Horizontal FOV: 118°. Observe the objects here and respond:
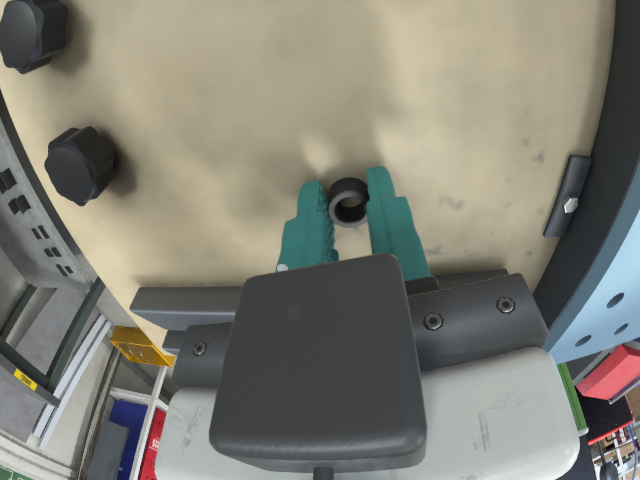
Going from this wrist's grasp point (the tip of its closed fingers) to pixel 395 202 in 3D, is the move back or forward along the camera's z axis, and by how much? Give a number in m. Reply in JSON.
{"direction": "back", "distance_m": 0.039}

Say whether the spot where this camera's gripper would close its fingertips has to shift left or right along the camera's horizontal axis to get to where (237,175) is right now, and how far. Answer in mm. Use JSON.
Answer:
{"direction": "left", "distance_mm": 57}

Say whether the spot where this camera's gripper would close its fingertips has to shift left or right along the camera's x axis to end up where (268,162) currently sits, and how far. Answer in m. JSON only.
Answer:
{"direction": "left", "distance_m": 0.040}

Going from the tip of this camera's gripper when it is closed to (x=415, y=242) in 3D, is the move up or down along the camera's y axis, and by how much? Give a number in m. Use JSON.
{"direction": "down", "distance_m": 0.023}

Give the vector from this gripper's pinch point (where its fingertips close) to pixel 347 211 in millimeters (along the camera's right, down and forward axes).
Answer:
(0, 7, 5)

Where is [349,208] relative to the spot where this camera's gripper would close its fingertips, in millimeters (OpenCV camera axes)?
(1, 5, 7)

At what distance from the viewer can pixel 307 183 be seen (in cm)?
14.8

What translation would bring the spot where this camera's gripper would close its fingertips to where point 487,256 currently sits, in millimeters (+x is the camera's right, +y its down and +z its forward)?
(95, 33, 28)

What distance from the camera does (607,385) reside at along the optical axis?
35.05 inches

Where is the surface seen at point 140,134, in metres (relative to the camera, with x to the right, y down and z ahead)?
(-0.093, -0.055, 0.137)

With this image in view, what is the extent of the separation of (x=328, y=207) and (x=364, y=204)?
1.7cm

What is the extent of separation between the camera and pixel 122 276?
21.2 centimetres

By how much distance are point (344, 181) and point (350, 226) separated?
23mm

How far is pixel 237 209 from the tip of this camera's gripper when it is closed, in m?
0.06

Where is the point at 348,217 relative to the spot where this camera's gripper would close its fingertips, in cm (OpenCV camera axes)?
(0.0, 1.0, 0.1)

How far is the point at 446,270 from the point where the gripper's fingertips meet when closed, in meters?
0.09

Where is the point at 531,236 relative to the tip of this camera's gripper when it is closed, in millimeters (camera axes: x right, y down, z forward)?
(124, 19, 16)

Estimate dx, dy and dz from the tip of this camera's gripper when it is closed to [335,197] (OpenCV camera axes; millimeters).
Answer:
(-7, 2, -12)

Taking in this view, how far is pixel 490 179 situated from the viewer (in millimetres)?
148

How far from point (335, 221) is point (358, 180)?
0.076 ft
